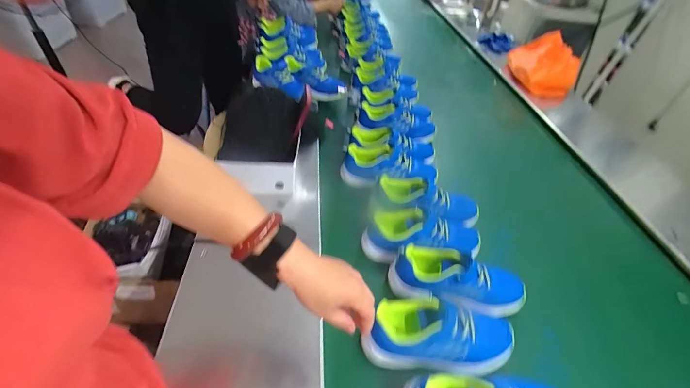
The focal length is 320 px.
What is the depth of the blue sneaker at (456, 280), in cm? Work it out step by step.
Edges: (390, 264), (525, 292)
Actual size across the line of sight ≈ 25.1 cm
Apparent size = √((525 − 390)² + (292 − 264)²) = 138 px
Depth = focal length × actual size ÷ apparent size = 320 × 25.1 ÷ 138 = 58.2 cm
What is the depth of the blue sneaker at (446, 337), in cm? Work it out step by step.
Edges: (360, 337), (513, 350)
Actual size across the line of sight ≈ 24.1 cm
Apparent size = √((513 − 360)² + (350 − 337)²) = 154 px
Depth = focal length × actual size ÷ apparent size = 320 × 24.1 ÷ 154 = 50.1 cm
